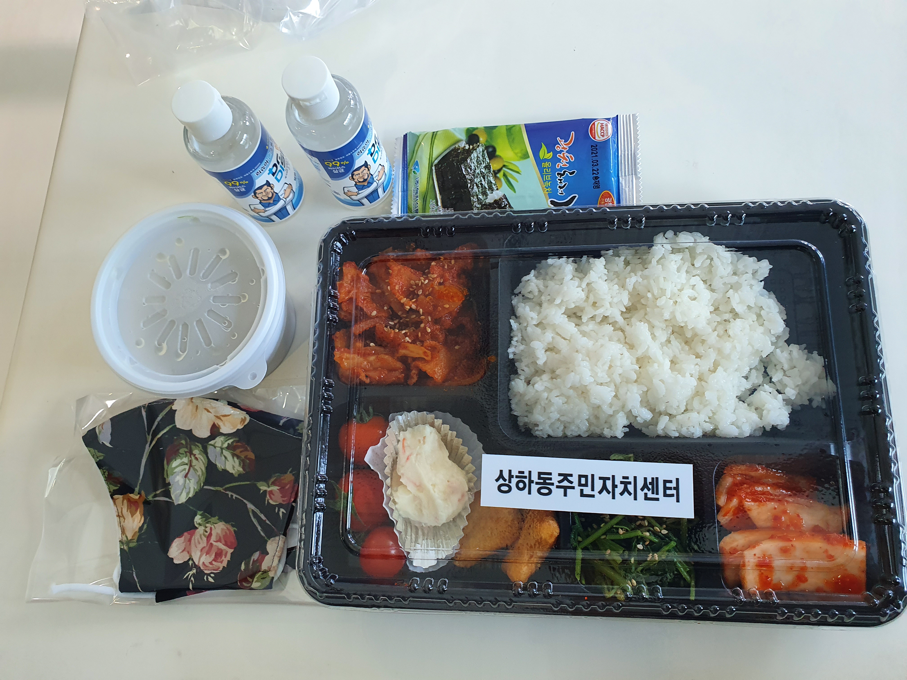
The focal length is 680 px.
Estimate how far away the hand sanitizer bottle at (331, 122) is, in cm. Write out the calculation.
Opposite edges: (296, 59), (370, 206)
Physical size ≈ 9.0 cm
Size in pixels = √((370 − 296)² + (206 − 59)²) = 165 px
Distance from the camera = focal length × physical size / size in pixels = 680 × 9.0 / 165 = 37.1 cm
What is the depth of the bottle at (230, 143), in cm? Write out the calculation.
Opposite edges: (185, 84), (286, 218)
Physical size ≈ 9.3 cm
Size in pixels = √((286 − 185)² + (218 − 84)²) = 168 px
Distance from the camera = focal length × physical size / size in pixels = 680 × 9.3 / 168 = 37.6 cm
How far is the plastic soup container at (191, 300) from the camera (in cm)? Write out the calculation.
Opposite edges: (90, 306), (292, 306)
Physical size ≈ 11.5 cm
Size in pixels = 292 − 90 = 202 px
Distance from the camera = focal length × physical size / size in pixels = 680 × 11.5 / 202 = 38.7 cm
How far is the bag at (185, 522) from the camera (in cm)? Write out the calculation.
Opposite edges: (45, 495), (297, 495)
Physical size ≈ 14.3 cm
Size in pixels = 297 − 45 = 252 px
Distance from the camera = focal length × physical size / size in pixels = 680 × 14.3 / 252 = 38.6 cm
